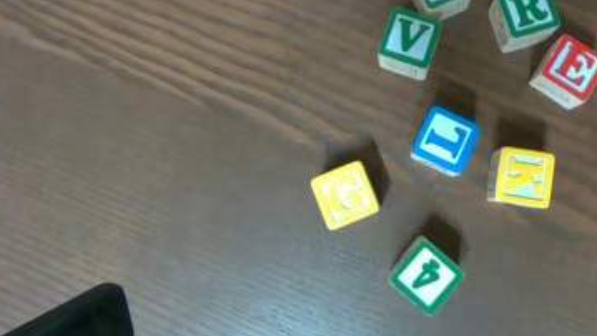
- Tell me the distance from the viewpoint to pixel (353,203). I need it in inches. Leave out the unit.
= 11.7
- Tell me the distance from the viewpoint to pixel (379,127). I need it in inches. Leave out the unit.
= 12.9
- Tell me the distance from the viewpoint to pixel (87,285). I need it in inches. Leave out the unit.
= 13.8
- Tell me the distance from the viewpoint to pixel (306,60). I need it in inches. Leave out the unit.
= 13.3
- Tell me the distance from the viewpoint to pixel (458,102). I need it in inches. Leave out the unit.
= 12.6
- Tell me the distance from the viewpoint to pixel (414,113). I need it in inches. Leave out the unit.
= 12.8
